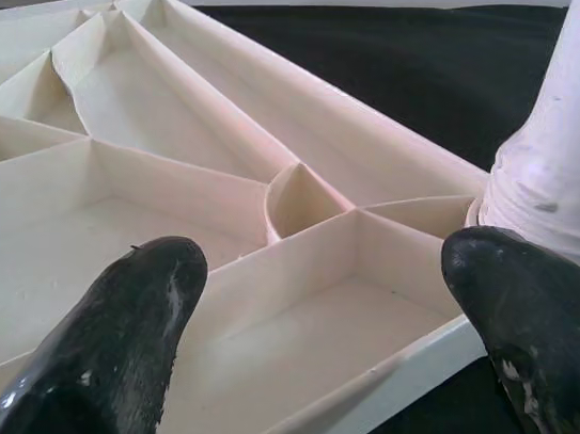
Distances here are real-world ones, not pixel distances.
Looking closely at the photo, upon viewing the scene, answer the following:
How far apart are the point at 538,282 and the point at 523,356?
0.01 meters

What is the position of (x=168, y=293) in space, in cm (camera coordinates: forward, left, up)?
(7.7, 2.2, -1.4)

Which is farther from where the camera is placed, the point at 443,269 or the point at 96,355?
the point at 443,269

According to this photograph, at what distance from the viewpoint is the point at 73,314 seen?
0.211 feet

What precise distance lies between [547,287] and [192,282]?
0.07m

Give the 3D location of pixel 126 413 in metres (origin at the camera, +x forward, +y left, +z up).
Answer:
(0.061, 0.023, -0.028)

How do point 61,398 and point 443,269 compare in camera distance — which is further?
point 443,269

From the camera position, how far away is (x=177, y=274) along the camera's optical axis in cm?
8.3

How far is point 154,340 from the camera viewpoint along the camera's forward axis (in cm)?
7.0

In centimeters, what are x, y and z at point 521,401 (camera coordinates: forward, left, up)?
(6.9, -3.7, -2.9)

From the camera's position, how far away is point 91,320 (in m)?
0.06

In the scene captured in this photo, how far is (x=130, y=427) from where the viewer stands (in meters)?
0.06

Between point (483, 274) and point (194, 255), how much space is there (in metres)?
0.06

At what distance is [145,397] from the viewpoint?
0.07 m

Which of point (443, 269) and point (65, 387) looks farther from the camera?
point (443, 269)

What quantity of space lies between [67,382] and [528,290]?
0.07 metres

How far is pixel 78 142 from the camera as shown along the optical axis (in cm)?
19.4

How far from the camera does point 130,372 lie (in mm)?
62

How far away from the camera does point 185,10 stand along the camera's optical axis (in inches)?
14.12
